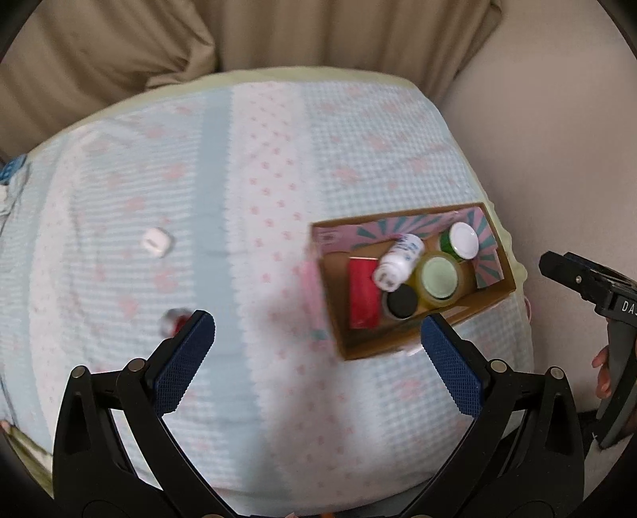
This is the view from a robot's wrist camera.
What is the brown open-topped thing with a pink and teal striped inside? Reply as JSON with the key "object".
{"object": "cardboard box"}
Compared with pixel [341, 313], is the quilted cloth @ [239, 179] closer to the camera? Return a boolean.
false
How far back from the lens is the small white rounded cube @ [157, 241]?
33.5 cm.
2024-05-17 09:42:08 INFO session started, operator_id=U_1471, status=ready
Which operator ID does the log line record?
U_1471
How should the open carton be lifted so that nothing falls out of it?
Keep it level and support it from both sides, since its top is open and the items inside are loose.
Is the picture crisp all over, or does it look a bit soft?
A bit soft and hazy
